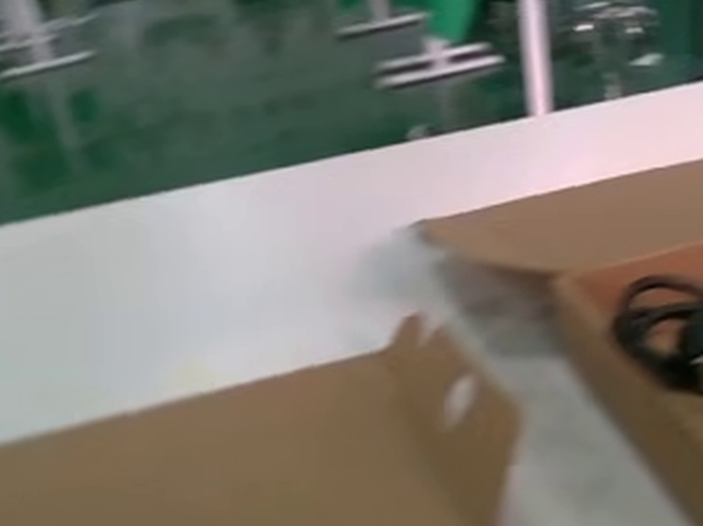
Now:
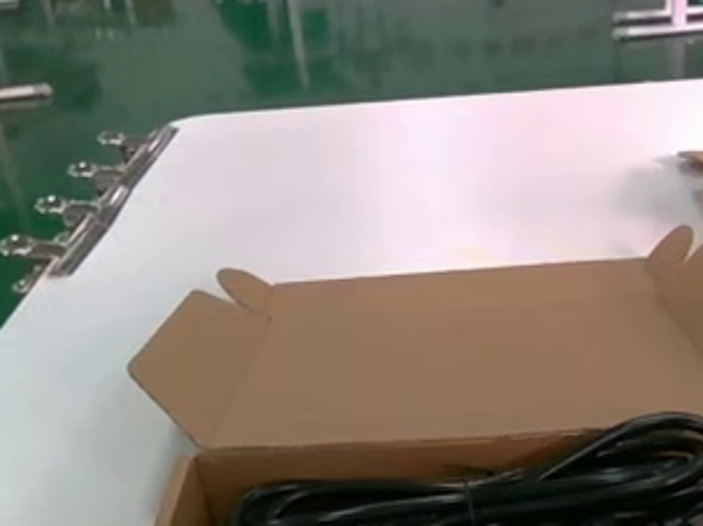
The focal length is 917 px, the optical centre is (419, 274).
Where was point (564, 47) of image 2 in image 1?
[337, 102]
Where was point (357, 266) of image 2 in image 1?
[66, 413]
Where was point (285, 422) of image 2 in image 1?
out of view
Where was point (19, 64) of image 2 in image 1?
out of view
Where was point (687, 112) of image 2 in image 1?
[424, 176]
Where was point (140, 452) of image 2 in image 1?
out of view
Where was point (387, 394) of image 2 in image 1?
out of view
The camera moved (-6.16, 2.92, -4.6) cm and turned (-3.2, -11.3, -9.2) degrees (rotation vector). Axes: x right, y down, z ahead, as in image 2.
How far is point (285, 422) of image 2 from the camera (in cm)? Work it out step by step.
Same point in image 1: out of view, so can't triangulate
Depth ≈ 40.8 cm
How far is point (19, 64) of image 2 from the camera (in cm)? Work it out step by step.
Same point in image 1: out of view, so can't triangulate
Depth ≈ 409.3 cm
